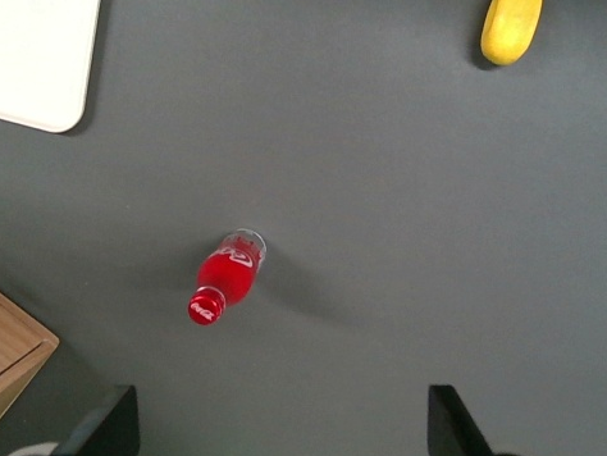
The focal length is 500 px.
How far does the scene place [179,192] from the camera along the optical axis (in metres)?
0.582

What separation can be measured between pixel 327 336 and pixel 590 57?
439mm

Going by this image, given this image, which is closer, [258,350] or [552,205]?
[552,205]

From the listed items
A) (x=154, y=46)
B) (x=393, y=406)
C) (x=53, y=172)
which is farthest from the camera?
(x=393, y=406)

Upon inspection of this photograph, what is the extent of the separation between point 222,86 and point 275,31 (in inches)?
3.32

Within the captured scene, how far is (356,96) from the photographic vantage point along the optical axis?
55.1 cm

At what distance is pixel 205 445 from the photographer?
662 millimetres

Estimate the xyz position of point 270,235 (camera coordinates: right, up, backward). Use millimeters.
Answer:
(-39, -8, -591)

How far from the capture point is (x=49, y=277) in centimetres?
61.3

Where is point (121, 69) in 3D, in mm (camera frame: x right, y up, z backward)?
(-205, 178, -552)

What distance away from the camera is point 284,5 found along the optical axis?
53.1 centimetres

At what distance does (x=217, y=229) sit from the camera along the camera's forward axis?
59.1 centimetres

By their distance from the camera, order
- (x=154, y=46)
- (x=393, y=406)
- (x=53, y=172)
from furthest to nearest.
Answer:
(x=393, y=406)
(x=53, y=172)
(x=154, y=46)

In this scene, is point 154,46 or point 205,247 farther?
point 205,247

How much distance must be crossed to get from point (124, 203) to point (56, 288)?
14.6cm

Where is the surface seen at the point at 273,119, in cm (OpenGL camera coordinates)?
(-3.4, 12.3, -56.0)

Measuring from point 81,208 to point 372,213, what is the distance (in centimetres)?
34.7

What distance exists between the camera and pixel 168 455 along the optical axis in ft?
2.192

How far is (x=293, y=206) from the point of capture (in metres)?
0.582

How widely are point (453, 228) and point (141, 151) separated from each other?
376 mm

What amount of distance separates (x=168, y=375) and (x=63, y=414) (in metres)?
0.159

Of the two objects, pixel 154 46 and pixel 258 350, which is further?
pixel 258 350

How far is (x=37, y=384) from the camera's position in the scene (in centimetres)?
64.9
